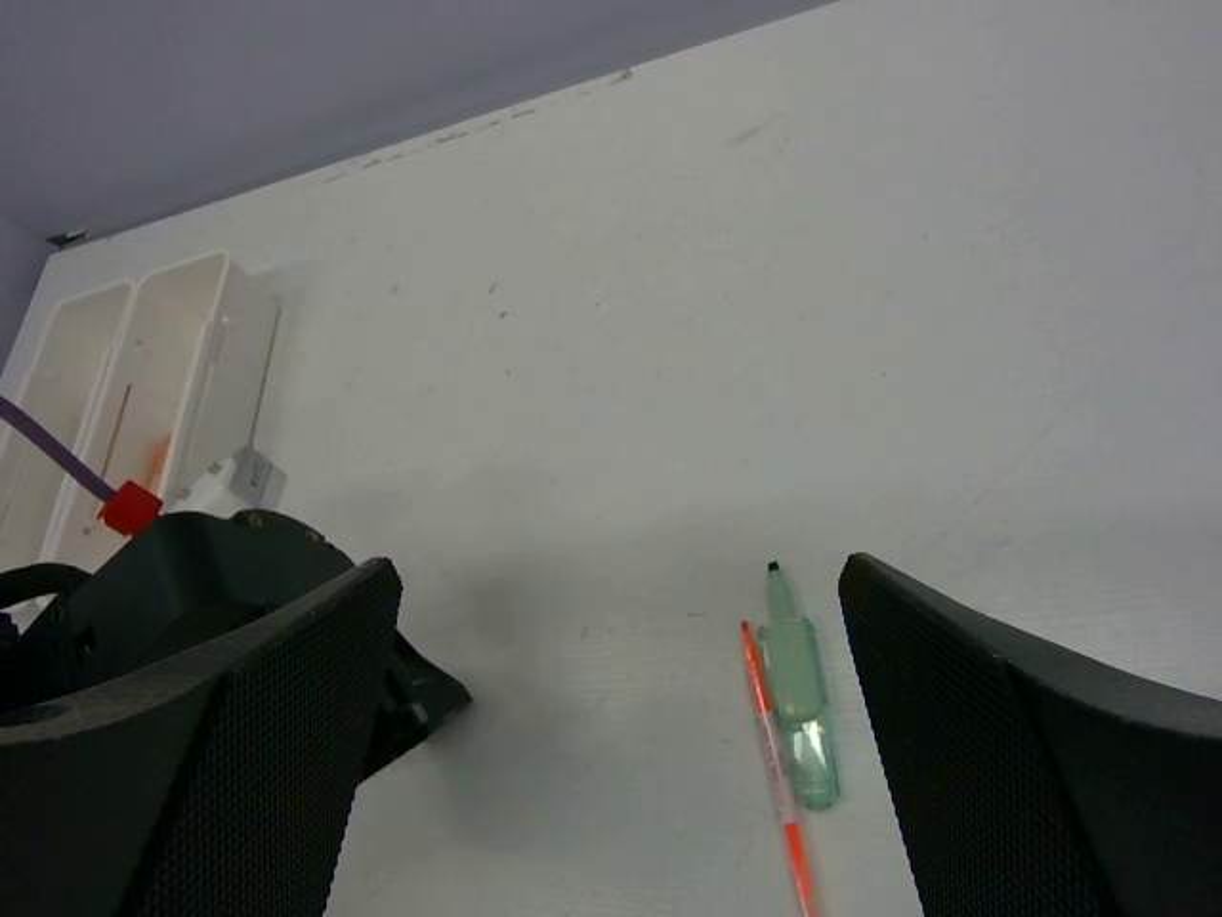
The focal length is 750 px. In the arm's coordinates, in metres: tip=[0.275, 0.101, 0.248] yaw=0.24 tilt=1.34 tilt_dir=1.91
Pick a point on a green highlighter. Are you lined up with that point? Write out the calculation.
Green highlighter: at (787, 639)
Where the gripper would land if lowered straight down: (813, 708)
Offset right in the picture ≈ -0.009 m
Offset up in the picture ≈ 0.033 m
Picture right, in the arm's axes = (cos(yaw), sin(yaw)) = (cos(0.24), sin(0.24)) = (0.971, 0.238)
Picture up, in the arm's axes = (-sin(yaw), cos(yaw)) = (-0.238, 0.971)
Move = offset right × picture right + offset up × picture up = -0.009 × (0.971, 0.238) + 0.033 × (-0.238, 0.971) = (-0.017, 0.030) m
Target = tip + move = (0.275, 0.101) + (-0.017, 0.030) = (0.258, 0.131) m
Distance to move = √((-0.017)² + 0.030²) = 0.034 m
Lined up (within 0.02 m)? 0.034 ≥ 0.02, so no
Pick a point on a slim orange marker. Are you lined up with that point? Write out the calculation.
Slim orange marker: at (783, 793)
Where the gripper would land if lowered straight down: (813, 708)
Offset right in the picture ≈ -0.019 m
Offset up in the picture ≈ -0.035 m
Picture right, in the arm's axes = (cos(yaw), sin(yaw)) = (cos(0.24), sin(0.24)) = (0.971, 0.238)
Picture up, in the arm's axes = (-sin(yaw), cos(yaw)) = (-0.238, 0.971)
Move = offset right × picture right + offset up × picture up = -0.019 × (0.971, 0.238) + (-0.035) × (-0.238, 0.971) = (-0.010, -0.039) m
Target = tip + move = (0.275, 0.101) + (-0.010, -0.039) = (0.265, 0.062) m
Distance to move = √((-0.010)² + (-0.039)²) = 0.040 m
Lined up (within 0.02 m)? 0.040 ≥ 0.02, so no
